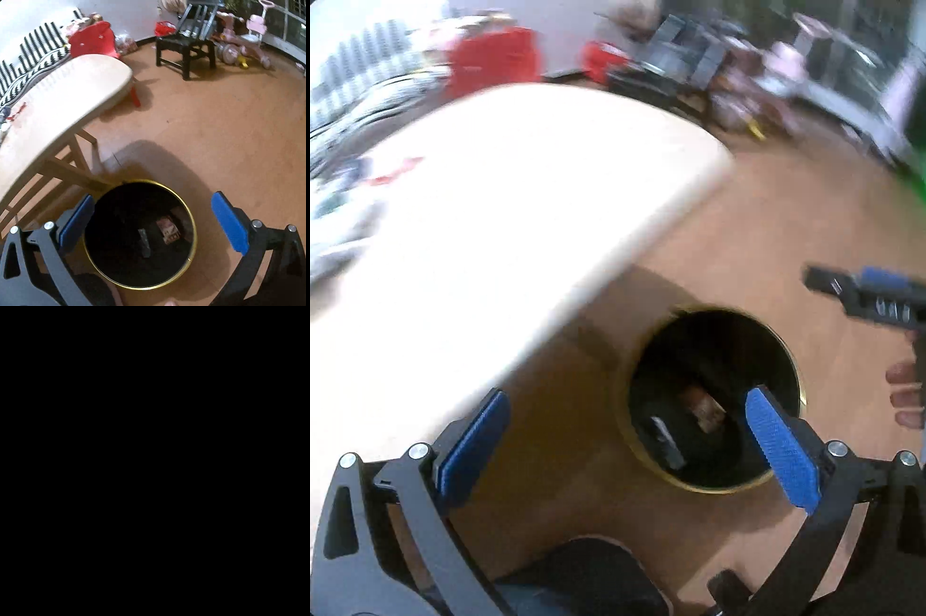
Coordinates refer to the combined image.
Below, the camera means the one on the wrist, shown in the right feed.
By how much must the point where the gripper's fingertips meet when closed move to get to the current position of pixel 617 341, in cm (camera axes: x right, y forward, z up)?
(-0.3, 51.3, -4.0)

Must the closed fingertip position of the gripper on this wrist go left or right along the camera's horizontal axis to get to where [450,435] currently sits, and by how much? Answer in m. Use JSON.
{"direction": "left", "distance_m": 0.056}

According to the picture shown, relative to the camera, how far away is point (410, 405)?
132mm

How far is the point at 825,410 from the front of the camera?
1.861 ft

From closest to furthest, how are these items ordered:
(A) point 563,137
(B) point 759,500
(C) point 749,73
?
(A) point 563,137 → (B) point 759,500 → (C) point 749,73

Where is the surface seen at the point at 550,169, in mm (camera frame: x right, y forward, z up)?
(-63, 246, 129)

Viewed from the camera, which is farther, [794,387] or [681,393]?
[681,393]

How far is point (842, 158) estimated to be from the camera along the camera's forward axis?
140.8 centimetres

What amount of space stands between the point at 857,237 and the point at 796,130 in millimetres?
867

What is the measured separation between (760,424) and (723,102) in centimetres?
158.2

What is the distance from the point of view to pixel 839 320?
2.316 ft

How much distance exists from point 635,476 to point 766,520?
31.7 cm

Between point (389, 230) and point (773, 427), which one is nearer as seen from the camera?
point (773, 427)

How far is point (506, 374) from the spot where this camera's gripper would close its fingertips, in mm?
65

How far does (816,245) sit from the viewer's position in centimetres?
86.4

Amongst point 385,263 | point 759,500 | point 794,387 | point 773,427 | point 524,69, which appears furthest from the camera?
point 524,69

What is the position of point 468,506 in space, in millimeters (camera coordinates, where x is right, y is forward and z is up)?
(-304, 431, -402)

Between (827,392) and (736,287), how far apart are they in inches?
15.07

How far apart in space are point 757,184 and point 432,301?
121.2cm

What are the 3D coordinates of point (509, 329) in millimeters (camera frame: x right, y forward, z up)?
(-62, 160, -12)

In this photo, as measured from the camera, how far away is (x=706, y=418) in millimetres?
528

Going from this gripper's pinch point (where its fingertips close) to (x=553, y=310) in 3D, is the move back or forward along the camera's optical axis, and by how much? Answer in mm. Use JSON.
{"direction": "forward", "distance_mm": 37}

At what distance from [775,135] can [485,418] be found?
6.485 ft

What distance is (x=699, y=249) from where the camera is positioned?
31.46 inches

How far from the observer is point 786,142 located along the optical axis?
4.440 ft

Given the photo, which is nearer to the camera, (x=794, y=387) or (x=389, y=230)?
(x=389, y=230)

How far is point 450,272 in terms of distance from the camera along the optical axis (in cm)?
18.1
